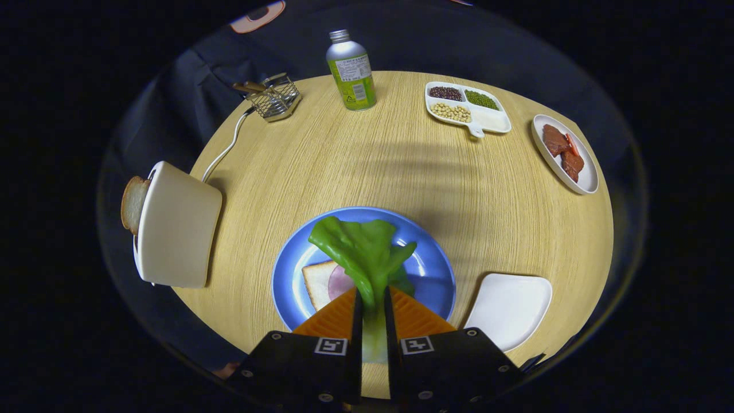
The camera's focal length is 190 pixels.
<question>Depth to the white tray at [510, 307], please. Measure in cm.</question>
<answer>15.8 cm.</answer>
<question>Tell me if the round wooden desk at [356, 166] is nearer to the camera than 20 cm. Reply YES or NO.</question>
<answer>NO.</answer>
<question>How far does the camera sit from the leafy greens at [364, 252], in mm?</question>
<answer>159 mm.</answer>
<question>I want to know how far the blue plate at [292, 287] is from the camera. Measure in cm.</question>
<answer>20.4 cm.</answer>
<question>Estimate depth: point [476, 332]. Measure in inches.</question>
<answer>2.5 in.</answer>
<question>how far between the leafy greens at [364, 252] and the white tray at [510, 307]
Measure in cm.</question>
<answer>20.5 cm.</answer>
